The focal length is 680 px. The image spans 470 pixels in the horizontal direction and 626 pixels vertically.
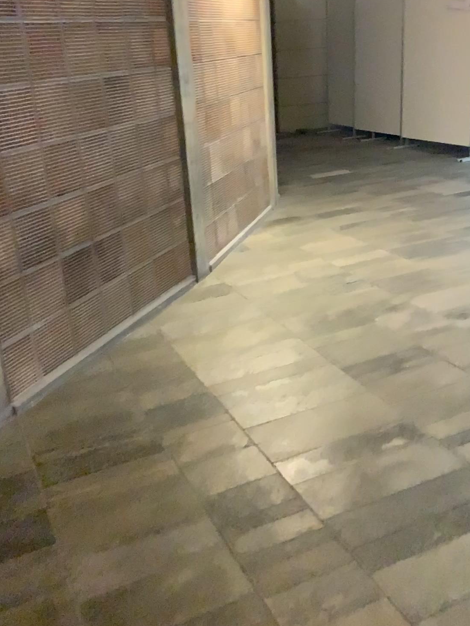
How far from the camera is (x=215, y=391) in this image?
3022 mm

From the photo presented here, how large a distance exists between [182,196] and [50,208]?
1.23 m

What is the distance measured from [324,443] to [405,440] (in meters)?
0.30

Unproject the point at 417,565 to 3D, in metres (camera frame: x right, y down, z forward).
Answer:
(0.52, 0.72, 1.97)

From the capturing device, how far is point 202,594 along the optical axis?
1.94 metres

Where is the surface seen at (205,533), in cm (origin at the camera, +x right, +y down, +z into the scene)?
(-9, 68, 217)

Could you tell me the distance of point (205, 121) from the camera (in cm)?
443

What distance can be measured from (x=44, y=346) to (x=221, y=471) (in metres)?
1.10

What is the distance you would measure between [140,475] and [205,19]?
3.09m

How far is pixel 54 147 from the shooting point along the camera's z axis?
3.01 metres

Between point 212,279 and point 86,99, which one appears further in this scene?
point 212,279

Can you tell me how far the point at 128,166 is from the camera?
140 inches

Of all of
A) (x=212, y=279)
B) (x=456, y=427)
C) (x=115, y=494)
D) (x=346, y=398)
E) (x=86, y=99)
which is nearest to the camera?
(x=115, y=494)

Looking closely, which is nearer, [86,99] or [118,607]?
[118,607]

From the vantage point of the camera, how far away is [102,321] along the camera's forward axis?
3513mm

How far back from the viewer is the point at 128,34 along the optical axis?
3408mm

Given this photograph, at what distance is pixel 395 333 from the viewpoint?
135 inches

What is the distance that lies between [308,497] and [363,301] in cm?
176

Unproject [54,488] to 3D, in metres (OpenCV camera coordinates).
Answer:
(-0.63, 0.61, 2.45)

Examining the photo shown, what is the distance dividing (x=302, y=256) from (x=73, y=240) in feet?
6.20

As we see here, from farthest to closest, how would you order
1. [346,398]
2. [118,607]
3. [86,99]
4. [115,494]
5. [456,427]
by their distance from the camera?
[86,99] → [346,398] → [456,427] → [115,494] → [118,607]

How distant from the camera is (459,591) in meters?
1.88
